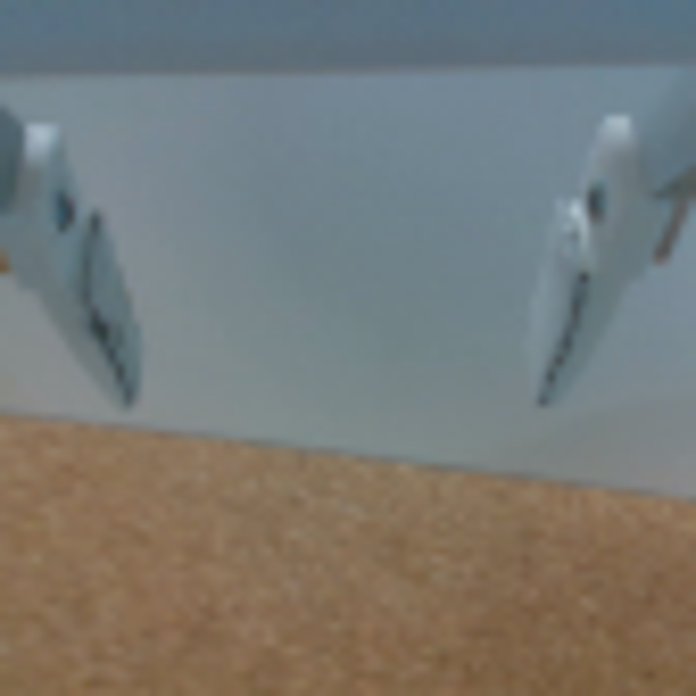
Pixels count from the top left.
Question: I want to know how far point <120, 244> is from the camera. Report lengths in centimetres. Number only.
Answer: 40.3

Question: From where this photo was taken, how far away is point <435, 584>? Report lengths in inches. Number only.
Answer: 14.7

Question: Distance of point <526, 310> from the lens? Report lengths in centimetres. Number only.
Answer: 39.6

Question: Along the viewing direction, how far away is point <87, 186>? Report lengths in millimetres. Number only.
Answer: 390

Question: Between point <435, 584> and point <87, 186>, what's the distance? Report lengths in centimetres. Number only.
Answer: 23.2

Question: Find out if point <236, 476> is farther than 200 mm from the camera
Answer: yes

